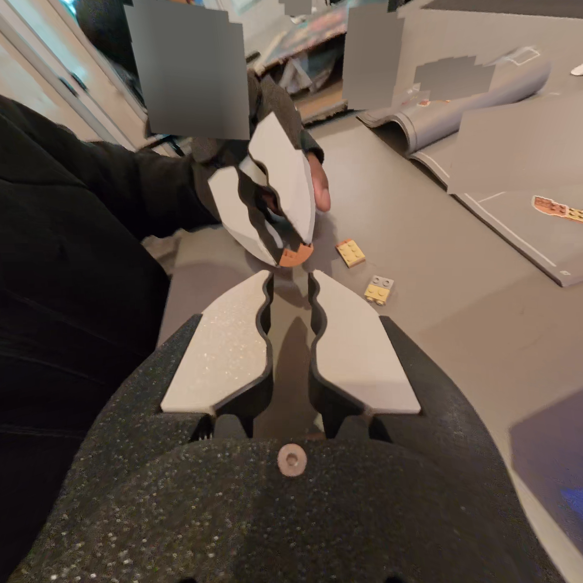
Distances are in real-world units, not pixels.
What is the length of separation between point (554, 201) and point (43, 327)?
0.382m

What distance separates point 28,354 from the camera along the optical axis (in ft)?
0.552

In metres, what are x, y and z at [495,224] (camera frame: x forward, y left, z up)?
(0.182, -0.152, 0.050)

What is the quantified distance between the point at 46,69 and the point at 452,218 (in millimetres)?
3708

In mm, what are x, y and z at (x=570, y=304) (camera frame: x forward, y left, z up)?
(139, -159, -7)

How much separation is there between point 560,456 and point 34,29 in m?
4.107

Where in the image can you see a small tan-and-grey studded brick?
(378,289)

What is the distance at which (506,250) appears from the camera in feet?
0.560

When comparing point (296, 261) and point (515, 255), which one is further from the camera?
point (515, 255)

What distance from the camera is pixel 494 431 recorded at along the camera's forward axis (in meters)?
0.123

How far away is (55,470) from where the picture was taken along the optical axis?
15.8cm

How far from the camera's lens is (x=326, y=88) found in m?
0.472

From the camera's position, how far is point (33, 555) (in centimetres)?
4.1

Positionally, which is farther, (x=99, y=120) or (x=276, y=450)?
(x=99, y=120)

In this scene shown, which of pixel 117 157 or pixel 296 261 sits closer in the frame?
pixel 296 261

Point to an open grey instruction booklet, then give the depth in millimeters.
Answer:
(504, 221), 181 millimeters

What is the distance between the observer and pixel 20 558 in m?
0.134

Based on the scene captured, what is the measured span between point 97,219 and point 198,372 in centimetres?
27.7

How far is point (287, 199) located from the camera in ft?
0.468
